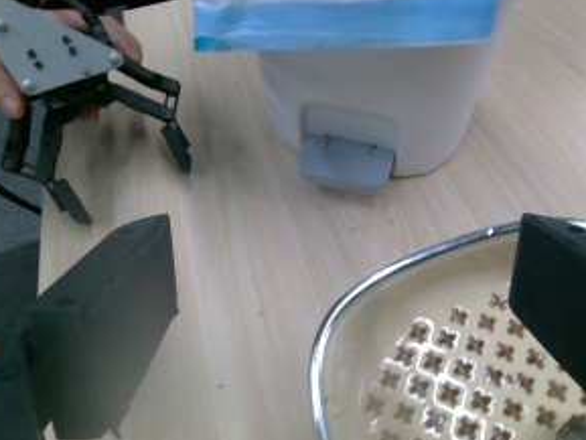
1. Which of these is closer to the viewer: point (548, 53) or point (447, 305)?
Point (447, 305).
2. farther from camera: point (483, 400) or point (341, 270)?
Point (341, 270).
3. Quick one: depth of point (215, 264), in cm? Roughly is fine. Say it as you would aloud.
Thirty-two centimetres.
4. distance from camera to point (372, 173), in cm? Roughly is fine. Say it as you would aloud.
Thirty-one centimetres.
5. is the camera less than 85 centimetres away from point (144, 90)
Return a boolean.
True
